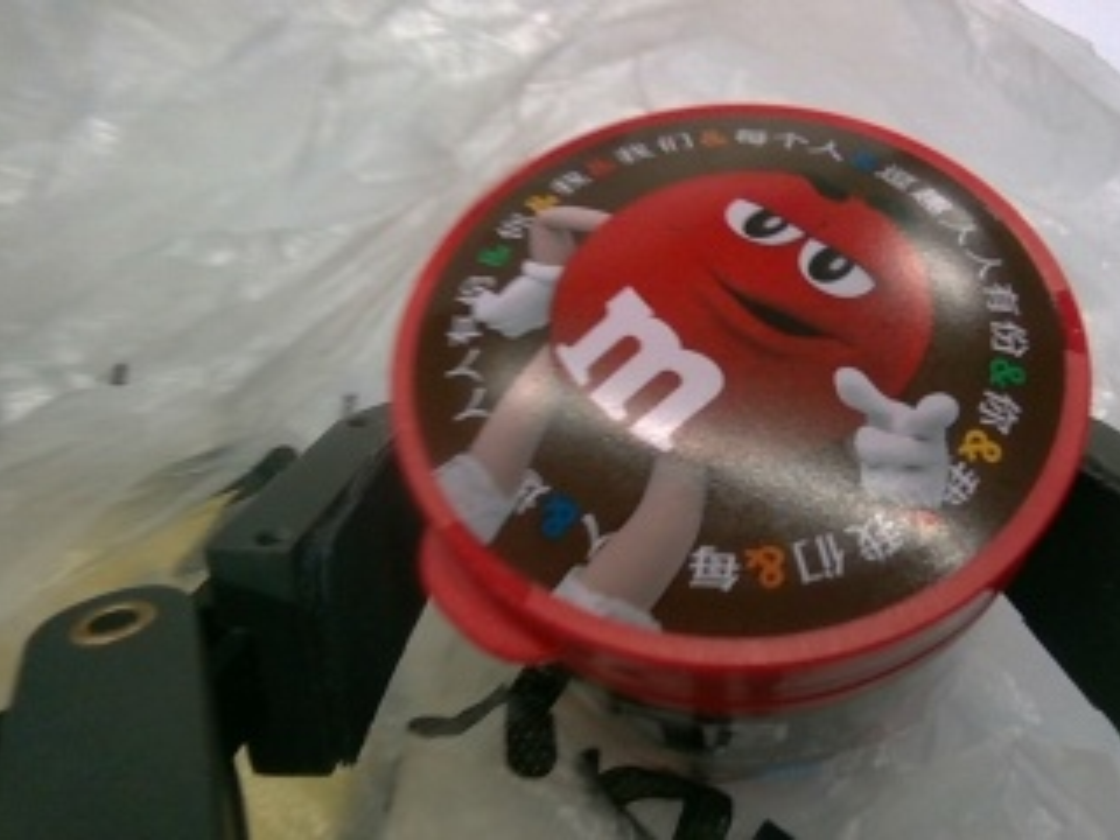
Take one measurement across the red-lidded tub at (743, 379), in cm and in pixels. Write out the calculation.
True span ≈ 5.3 cm
Opposite edges: (397, 411), (1086, 411)
Span in the image = 1086 − 397 = 689 px
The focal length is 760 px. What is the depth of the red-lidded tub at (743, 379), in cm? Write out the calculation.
Depth = focal length × true span ÷ span in the image = 760 × 5.3 ÷ 689 = 5.8 cm
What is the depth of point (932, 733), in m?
0.11
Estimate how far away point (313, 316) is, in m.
0.17
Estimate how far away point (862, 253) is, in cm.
6.4
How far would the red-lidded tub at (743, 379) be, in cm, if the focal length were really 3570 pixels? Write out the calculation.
Depth = focal length × true span ÷ span in the image = 3570 × 5.3 ÷ 689 = 27.5 cm
